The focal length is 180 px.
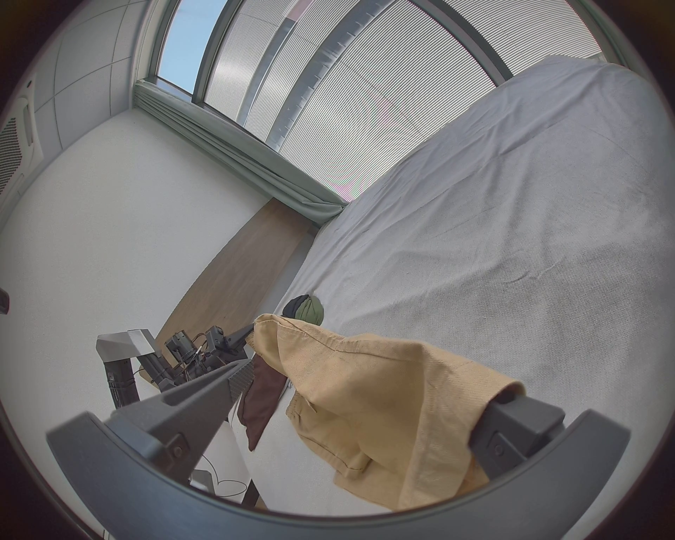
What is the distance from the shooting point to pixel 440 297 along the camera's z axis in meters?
0.24

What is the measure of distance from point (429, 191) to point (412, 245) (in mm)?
207

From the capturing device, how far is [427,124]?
812 millimetres

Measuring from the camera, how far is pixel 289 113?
0.96 meters

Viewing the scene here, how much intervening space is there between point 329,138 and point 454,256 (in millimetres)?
1169

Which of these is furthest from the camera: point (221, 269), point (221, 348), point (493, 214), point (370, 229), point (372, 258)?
point (221, 269)

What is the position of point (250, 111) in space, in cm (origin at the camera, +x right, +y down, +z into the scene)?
(-63.9, -116.1, 99.1)

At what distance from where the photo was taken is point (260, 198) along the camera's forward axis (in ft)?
4.43

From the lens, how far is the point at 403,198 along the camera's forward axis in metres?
0.56

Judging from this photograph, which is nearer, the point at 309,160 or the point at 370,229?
the point at 370,229

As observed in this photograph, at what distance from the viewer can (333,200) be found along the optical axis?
1293 millimetres

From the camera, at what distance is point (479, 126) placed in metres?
0.41

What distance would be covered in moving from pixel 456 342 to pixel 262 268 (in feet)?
3.69

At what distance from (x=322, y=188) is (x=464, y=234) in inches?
45.21

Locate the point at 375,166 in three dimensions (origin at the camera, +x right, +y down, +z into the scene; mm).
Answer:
(254, -690, 1097)

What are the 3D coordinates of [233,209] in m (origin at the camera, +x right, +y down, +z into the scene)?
(-0.759, -0.445, 1.188)

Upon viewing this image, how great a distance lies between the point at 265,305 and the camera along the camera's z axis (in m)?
1.05

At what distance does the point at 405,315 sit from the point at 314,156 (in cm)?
126.2

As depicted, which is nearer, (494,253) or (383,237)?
(494,253)

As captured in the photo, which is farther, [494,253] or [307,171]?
[307,171]

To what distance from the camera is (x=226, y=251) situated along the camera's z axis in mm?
1028

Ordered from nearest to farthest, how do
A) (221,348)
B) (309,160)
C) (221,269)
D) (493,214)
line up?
1. (493,214)
2. (221,348)
3. (221,269)
4. (309,160)

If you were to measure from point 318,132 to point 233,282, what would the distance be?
3.599 ft
